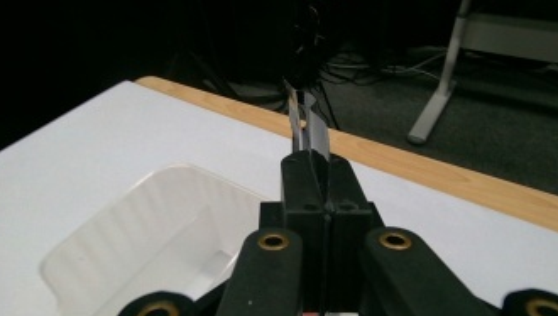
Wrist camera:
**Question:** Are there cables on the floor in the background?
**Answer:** Yes, there are.

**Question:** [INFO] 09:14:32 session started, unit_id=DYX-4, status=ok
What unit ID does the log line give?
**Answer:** DYX-4

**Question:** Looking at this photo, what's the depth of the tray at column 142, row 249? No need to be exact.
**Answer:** 30 centimeters.

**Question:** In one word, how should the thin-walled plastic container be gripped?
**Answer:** Gently

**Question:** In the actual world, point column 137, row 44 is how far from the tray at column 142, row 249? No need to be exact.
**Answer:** 114 centimeters.

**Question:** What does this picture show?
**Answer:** A black gripper reaches over a white tabletop with a wooden edge, next to a translucent plastic container, with a dark floor and cables behind.

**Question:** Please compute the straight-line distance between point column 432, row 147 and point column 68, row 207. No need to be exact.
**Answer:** 131 centimeters.

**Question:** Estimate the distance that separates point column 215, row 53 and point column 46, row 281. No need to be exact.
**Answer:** 137 centimeters.

